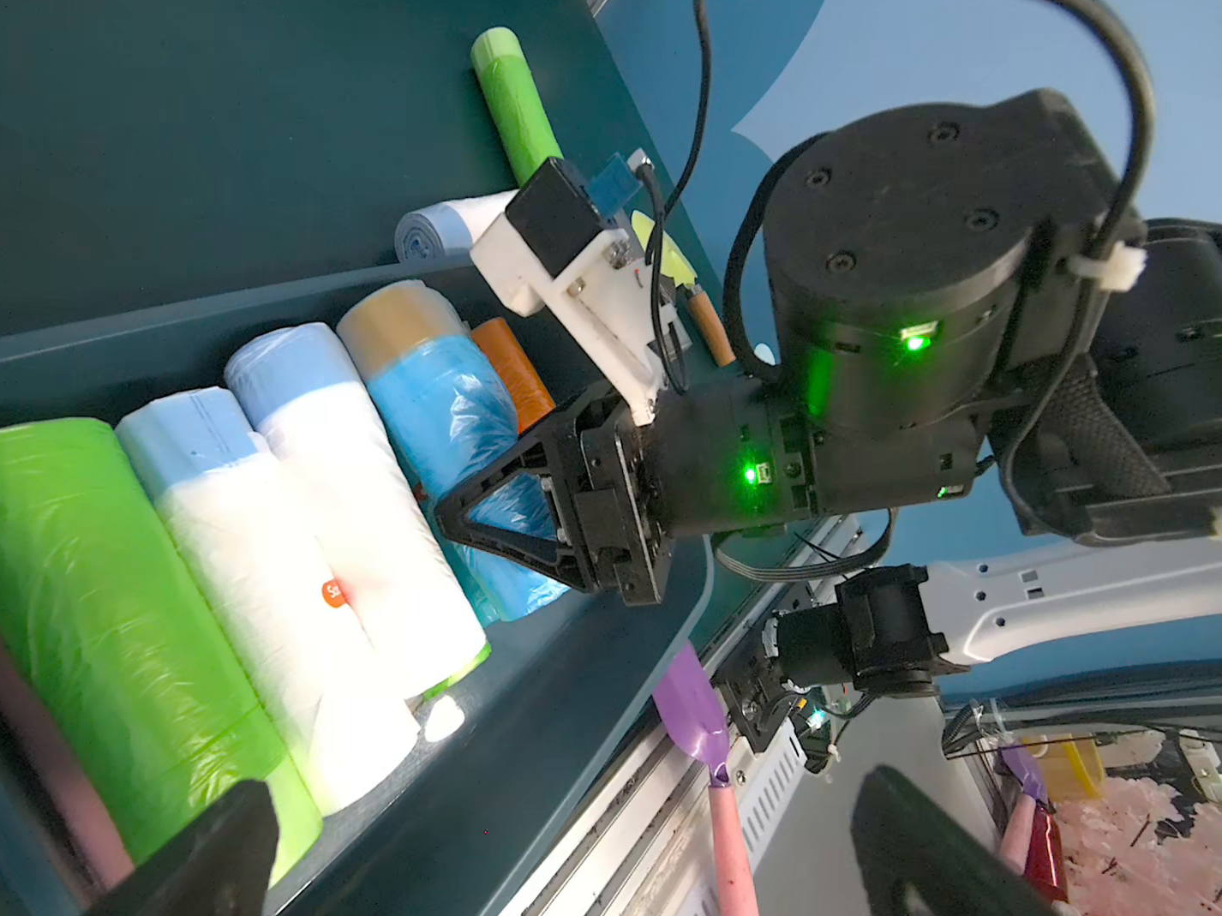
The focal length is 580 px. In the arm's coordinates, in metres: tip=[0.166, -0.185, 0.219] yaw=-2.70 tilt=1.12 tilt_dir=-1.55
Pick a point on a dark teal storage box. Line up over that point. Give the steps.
Dark teal storage box: pixel (430, 851)
Going straight down, the gripper lands at: (232, 791)
Error right in the image ≈ 0.080 m
Error up in the image ≈ -0.022 m
Image right, in the arm's axes = (cos(yaw), sin(yaw)) = (cos(-2.70), sin(-2.70)) = (-0.904, -0.427)
Image up, in the arm's axes = (-sin(yaw), cos(yaw)) = (0.427, -0.904)
Move = error right × image right + error up × image up = 0.080 × (-0.904, -0.427) + (-0.022) × (0.427, -0.904) = (-0.082, -0.014) m
Target = tip + move = (0.166, -0.185) + (-0.082, -0.014) = (0.084, -0.199) m
Distance to move = √((-0.082)² + (-0.014)²) = 0.083 m
Lined up already (within 0.02 m)? 0.083 ≥ 0.02, so no
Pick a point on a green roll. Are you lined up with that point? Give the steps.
Green roll: pixel (48, 518)
Going straight down, the gripper lands at: (232, 791)
Error right in the image ≈ -0.083 m
Error up in the image ≈ 0.061 m
Image right, in the arm's axes = (cos(yaw), sin(yaw)) = (cos(-2.70), sin(-2.70)) = (-0.904, -0.427)
Image up, in the arm's axes = (-sin(yaw), cos(yaw)) = (0.427, -0.904)
Move = error right × image right + error up × image up = -0.083 × (-0.904, -0.427) + 0.061 × (0.427, -0.904) = (0.101, -0.020) m
Target = tip + move = (0.166, -0.185) + (0.101, -0.020) = (0.267, -0.205) m
Distance to move = √(0.101² + (-0.020)²) = 0.103 m
Lined up (within 0.02 m)? 0.103 ≥ 0.02, so no
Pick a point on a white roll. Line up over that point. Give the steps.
White roll: pixel (219, 487)
Going straight down, the gripper lands at: (232, 791)
Error right in the image ≈ -0.044 m
Error up in the image ≈ 0.083 m
Image right, in the arm's axes = (cos(yaw), sin(yaw)) = (cos(-2.70), sin(-2.70)) = (-0.904, -0.427)
Image up, in the arm's axes = (-sin(yaw), cos(yaw)) = (0.427, -0.904)
Move = error right × image right + error up × image up = -0.044 × (-0.904, -0.427) + 0.083 × (0.427, -0.904) = (0.075, -0.056) m
Target = tip + move = (0.166, -0.185) + (0.075, -0.056) = (0.241, -0.241) m
Distance to move = √(0.075² + (-0.056)²) = 0.094 m
Lined up already (within 0.02 m)? 0.094 ≥ 0.02, so no
